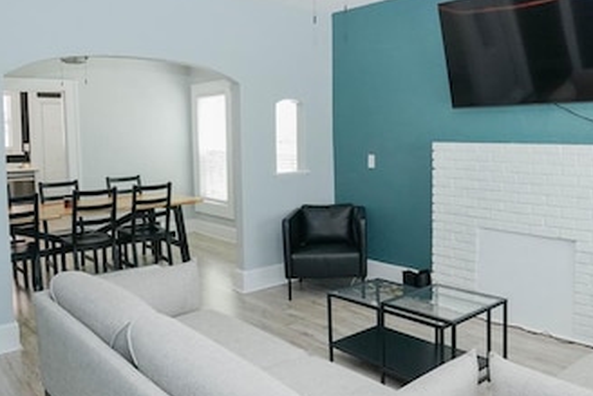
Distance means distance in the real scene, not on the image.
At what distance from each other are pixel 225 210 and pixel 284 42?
3130 millimetres

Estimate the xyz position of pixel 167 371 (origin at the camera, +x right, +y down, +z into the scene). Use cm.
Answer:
(-39, 54, 181)

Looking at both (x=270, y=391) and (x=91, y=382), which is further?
(x=91, y=382)

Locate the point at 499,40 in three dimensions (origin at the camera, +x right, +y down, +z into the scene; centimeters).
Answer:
(151, -117, 387)

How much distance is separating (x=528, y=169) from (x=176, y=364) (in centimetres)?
298

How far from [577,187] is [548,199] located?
24 centimetres

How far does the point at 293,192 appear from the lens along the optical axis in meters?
5.56

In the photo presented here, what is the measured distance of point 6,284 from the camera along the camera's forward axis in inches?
163

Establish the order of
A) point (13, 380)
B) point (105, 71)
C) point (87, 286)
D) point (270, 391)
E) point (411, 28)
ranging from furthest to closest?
point (105, 71) > point (411, 28) > point (13, 380) > point (87, 286) > point (270, 391)

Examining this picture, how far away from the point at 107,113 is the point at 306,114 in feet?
11.4

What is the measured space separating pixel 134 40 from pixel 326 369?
10.4 ft

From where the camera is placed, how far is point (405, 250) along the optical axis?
5.04 meters

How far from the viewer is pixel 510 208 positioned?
3981 millimetres

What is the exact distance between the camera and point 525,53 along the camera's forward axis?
12.3ft

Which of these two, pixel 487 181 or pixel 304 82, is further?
pixel 304 82

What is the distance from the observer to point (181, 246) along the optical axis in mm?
6234

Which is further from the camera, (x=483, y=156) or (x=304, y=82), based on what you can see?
(x=304, y=82)

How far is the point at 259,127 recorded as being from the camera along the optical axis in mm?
5263

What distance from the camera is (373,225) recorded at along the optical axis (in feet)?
17.6

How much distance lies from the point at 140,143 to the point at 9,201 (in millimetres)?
3598

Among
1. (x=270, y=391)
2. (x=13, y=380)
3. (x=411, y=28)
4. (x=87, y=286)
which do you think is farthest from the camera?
(x=411, y=28)

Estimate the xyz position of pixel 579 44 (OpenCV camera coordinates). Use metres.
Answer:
(1.90, -1.03, 3.44)

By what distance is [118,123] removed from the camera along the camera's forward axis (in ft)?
26.0
